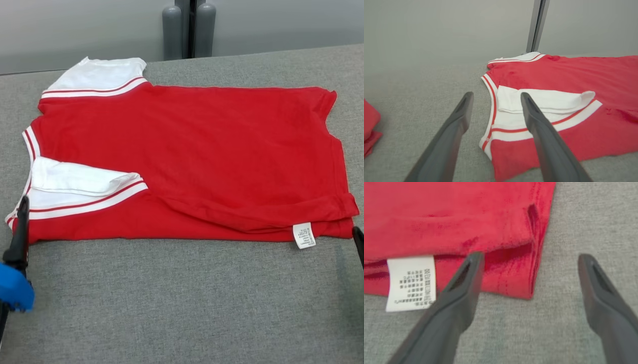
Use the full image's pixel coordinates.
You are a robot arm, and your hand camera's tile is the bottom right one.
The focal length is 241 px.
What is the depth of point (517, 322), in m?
0.13
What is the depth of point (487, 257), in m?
0.15
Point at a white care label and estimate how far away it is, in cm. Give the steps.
Pixel: (411, 283)
Endpoints: (408, 257), (411, 309)
Apparent span = sqrt((411 - 408)**2 + (309 - 257)**2) = 52 px
Actual span ~ 3.1 cm
Depth = focal length * actual span / apparent span = 241 * 3.1 / 52 = 14.4 cm
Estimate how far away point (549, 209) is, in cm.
16.6
